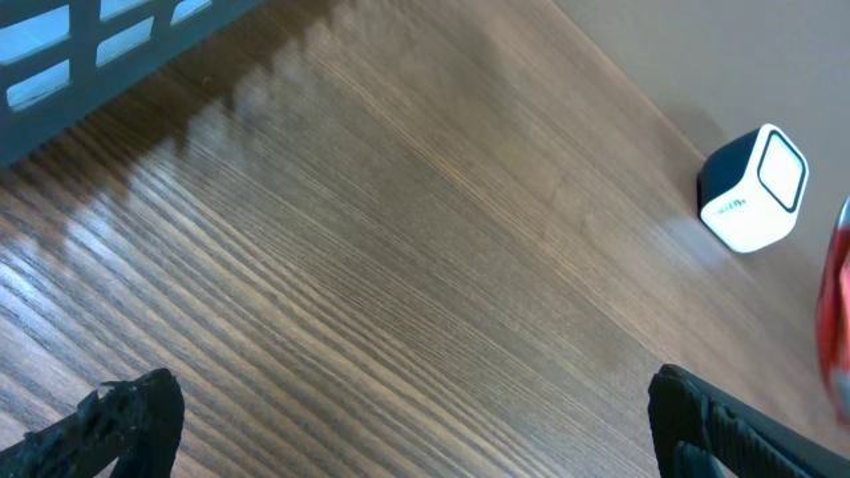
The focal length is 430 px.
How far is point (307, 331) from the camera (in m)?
0.200
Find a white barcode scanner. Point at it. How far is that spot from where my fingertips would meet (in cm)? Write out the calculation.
Where the fingertips would meet: pixel (421, 392), depth: about 9.5 cm
White barcode scanner: pixel (753, 174), depth: about 45.9 cm
Forward = object depth - fingertip depth = 45.9 - 9.5 = 36.4 cm
Right of the fingertips: about 35.3 cm
Down from the fingertips: about -10.4 cm
Straight-line distance = sqrt(forward^2 + right^2 + down^2) = sqrt(36.4^2 + 35.3^2 + (-10.4)^2) = 51.8 cm
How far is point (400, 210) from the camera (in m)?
0.260
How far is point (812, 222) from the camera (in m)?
0.615
